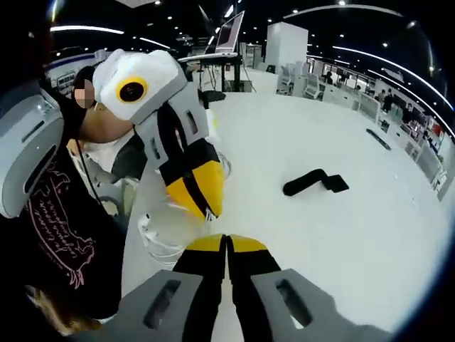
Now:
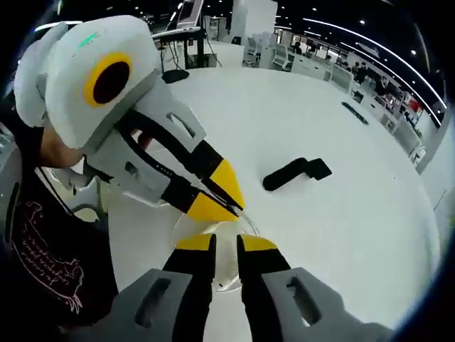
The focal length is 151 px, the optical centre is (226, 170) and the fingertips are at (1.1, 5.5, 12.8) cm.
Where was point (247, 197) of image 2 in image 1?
[267, 198]
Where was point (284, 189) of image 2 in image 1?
[301, 196]
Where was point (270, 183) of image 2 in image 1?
[289, 189]
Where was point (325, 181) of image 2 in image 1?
[341, 194]
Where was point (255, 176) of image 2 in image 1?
[276, 182]
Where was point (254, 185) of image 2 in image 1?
[274, 189]
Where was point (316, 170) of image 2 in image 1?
[334, 184]
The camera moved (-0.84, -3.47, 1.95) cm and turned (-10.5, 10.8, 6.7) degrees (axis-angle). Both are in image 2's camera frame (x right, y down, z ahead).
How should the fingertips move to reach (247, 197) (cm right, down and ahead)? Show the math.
Match in image 1: (267, 198)
Lens distortion: small
With the camera's turn undone = (267, 198) rotated by (10.5, -10.8, -6.7) degrees = (238, 166)
Parallax in y = 166 - 197 = -31 px
Pixels from centre = 166 - 170 = -4 px
Depth = (focal length × move down - pixels from centre × move ahead) / parallax = (151 × (-3.47) - (-4) × 1.95) / (-31) = (-523.97 - (-7.8)) / (-31) = -516.17 / (-31) = 16.7 cm
Right of the camera = (x - centre x) × depth / focal length = (247 - 226) × 16.7 / 151 = 2.3 cm
Down from the camera = (y - centre y) × depth / focal length = (197 - 170) × 16.7 / 151 = 3.0 cm
Offset = (right, down, depth) - fingertips = (2.3, 3.0, 16.7) - (1.1, 5.5, 12.8) = (1.2, -2.5, 3.9) cm
Would the fingertips close on that exact spot? no
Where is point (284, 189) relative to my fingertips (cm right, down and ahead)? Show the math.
Match in image 1: (301, 196)
Lens distortion: small
With the camera's turn undone = (301, 196) rotated by (10.5, -10.8, -6.7) degrees = (268, 161)
Parallax in y = 161 - 189 = -28 px
Pixels from centre = 161 - 170 = -9 px
Depth = (focal length × move down - pixels from centre × move ahead) / parallax = (151 × (-3.47) - (-9) × 1.95) / (-28) = (-523.97 - (-17.55)) / (-28) = -506.42 / (-28) = 18.1 cm
Right of the camera ≈ 7.5 cm
Down from the camera ≈ 2.4 cm
Offset = (right, down, depth) - fingertips = (7.5, 2.4, 18.1) - (1.1, 5.5, 12.8) = (6.4, -3.1, 5.3) cm
Would the fingertips close on that exact spot? no
